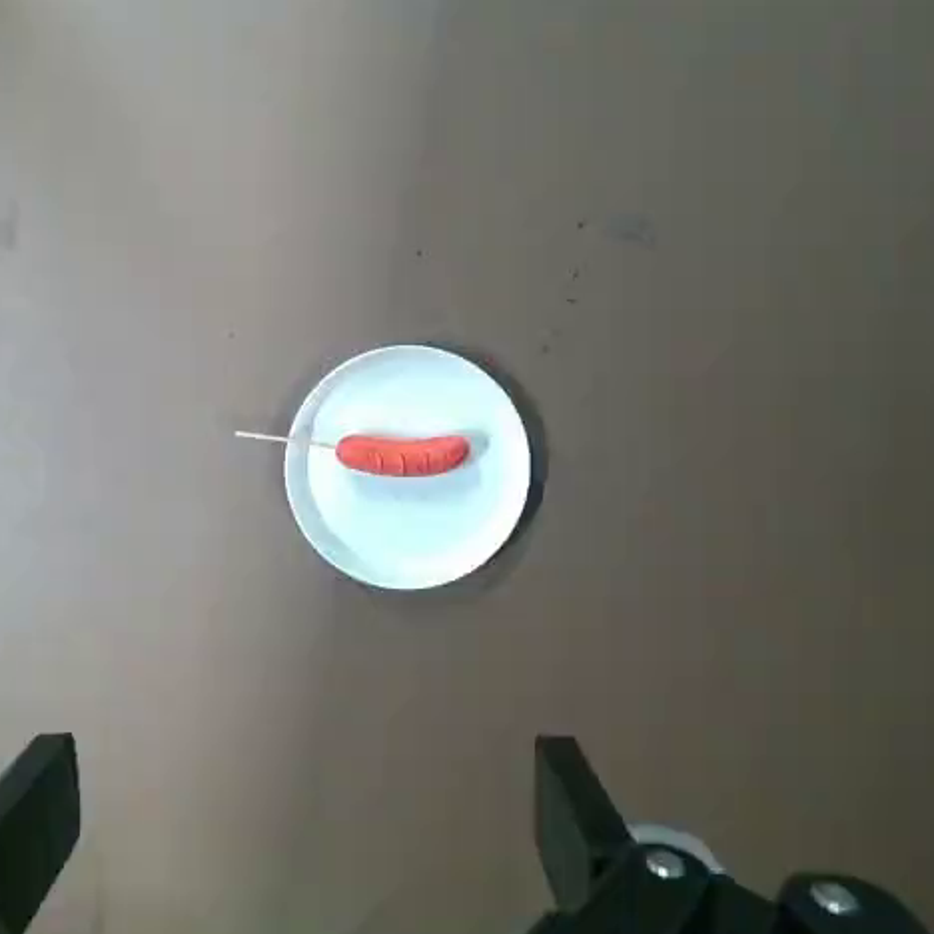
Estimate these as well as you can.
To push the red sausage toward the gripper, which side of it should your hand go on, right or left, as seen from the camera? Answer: right
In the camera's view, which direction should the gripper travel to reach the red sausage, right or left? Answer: right
